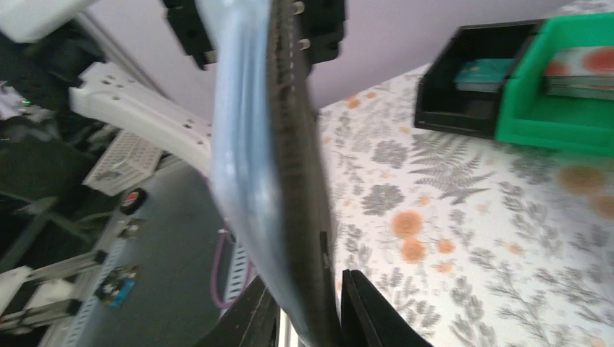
After going 600 millimeters forward, am I still short of the green tray @ (561, 130)? Answer: No.
Left or right of the gripper: the green tray @ (561, 130)? Reply in plain English. Answer: The green tray @ (561, 130) lies to the gripper's right.
